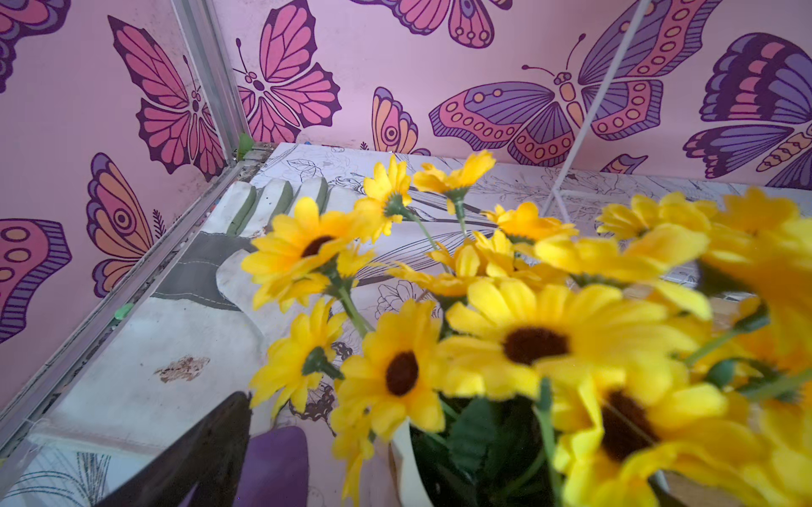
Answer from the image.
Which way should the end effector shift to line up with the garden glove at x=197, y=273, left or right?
left

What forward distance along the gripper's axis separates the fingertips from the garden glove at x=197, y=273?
~14.3 centimetres

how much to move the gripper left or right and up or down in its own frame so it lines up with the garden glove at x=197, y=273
16.5 centimetres left / 3.8 centimetres down

